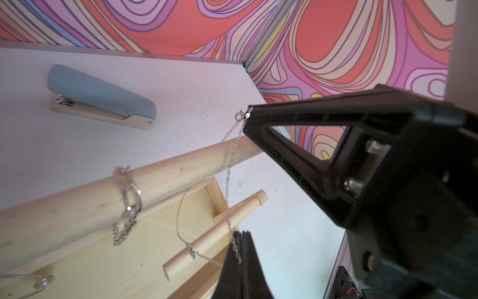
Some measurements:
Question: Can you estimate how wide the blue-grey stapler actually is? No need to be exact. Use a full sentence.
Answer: The blue-grey stapler is roughly 3 in across.

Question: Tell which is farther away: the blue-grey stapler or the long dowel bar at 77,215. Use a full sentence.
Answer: Depth comparison of the blue-grey stapler and the long dowel bar at 77,215: the farther is the blue-grey stapler.

